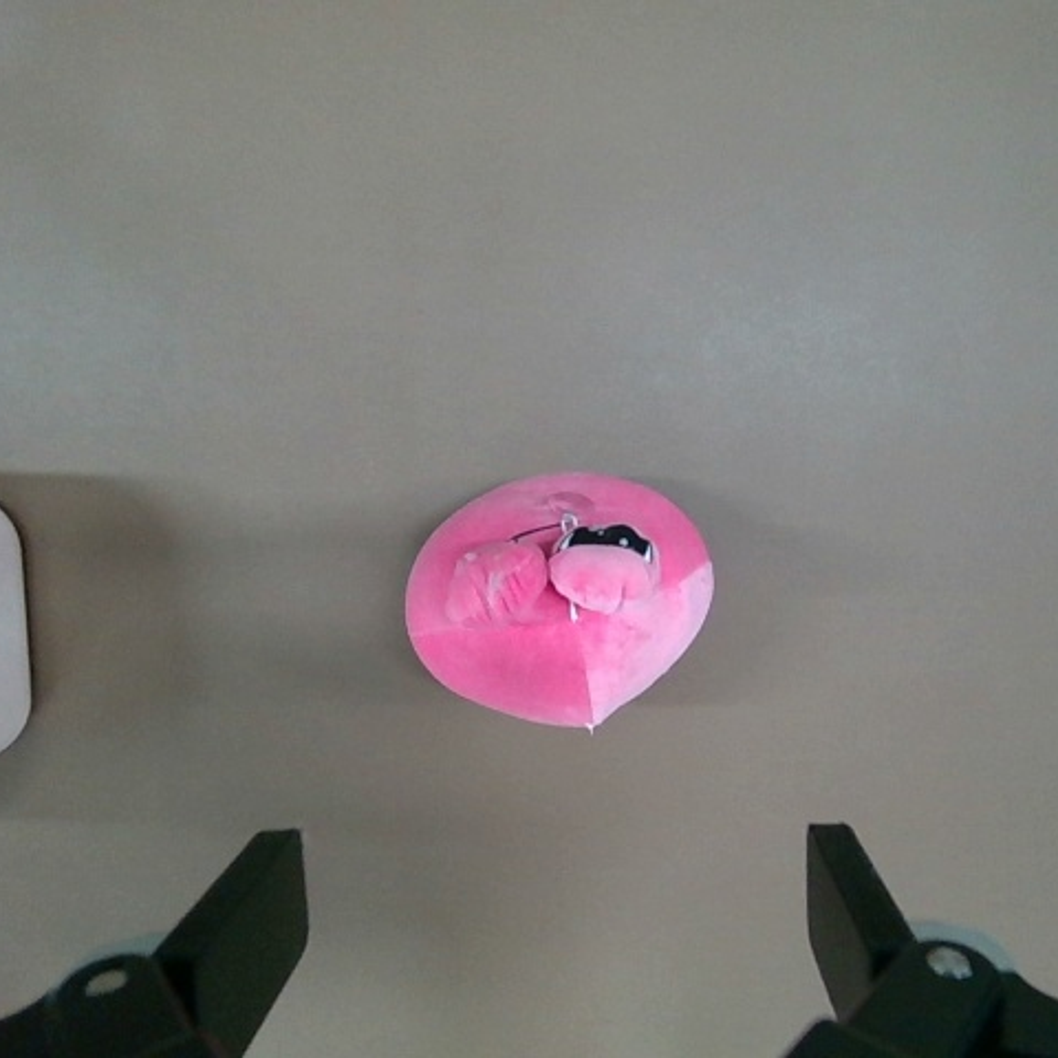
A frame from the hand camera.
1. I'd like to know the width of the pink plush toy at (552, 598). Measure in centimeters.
The estimated width of the pink plush toy at (552, 598) is 17.2 cm.
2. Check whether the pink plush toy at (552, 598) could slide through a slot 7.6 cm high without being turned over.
no
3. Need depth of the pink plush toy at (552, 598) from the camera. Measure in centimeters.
The pink plush toy at (552, 598) lies at roughly 44.8 cm from the camera.
